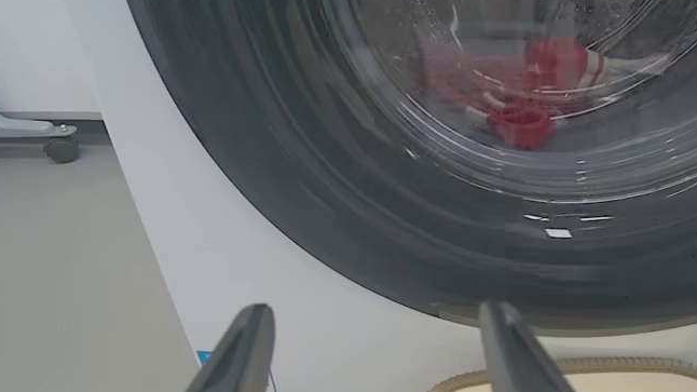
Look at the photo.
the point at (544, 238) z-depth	31cm
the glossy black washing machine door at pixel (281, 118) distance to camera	29cm
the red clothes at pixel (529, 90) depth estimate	37cm
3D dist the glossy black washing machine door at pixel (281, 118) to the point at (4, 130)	93cm
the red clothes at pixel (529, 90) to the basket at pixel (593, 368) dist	22cm
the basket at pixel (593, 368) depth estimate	39cm
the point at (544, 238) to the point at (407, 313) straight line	12cm
